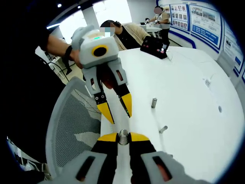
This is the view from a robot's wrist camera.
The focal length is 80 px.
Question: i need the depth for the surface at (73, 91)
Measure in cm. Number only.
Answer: 26.6

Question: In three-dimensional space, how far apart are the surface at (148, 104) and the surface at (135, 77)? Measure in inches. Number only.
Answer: 6.5

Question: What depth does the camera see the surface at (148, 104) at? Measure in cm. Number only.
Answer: 29.8

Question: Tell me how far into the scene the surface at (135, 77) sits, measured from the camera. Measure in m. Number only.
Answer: 0.399

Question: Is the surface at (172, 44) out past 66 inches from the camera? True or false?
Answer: true

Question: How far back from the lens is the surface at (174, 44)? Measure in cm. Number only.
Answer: 215.7

